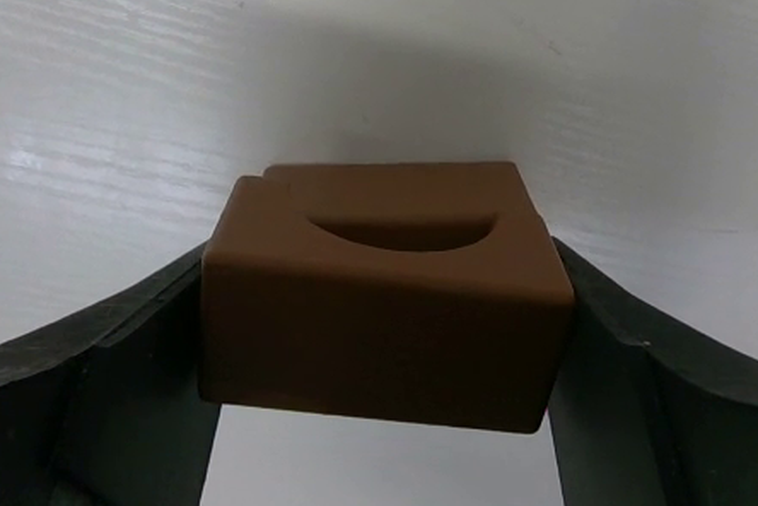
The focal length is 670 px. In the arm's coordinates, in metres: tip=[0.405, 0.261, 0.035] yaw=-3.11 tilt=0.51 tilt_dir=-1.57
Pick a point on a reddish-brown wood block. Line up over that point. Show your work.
Reddish-brown wood block: at (384, 298)
Spot straight below the gripper: (386, 250)
Error right in the picture ≈ 0.001 m
Error up in the picture ≈ 0.015 m, after correcting for the viewing angle (in raw pixels, the point is below the landing spot)
Picture right, in the arm's axes = (cos(yaw), sin(yaw)) = (cos(-3.11), sin(-3.11)) = (-1.000, -0.032)
Picture up, in the arm's axes = (-sin(yaw), cos(yaw)) = (0.032, -1.000)
Move = error right × picture right + error up × picture up = 0.001 × (-1.000, -0.032) + 0.015 × (0.032, -1.000) = (-0.001, -0.015) m
New position = tip + move = (0.405, 0.261) + (-0.001, -0.015) = (0.404, 0.246) m
Distance to move = √((-0.001)² + (-0.015)²) = 0.015 m
Lined up already (within 0.02 m)? 0.015 < 0.02, so yes
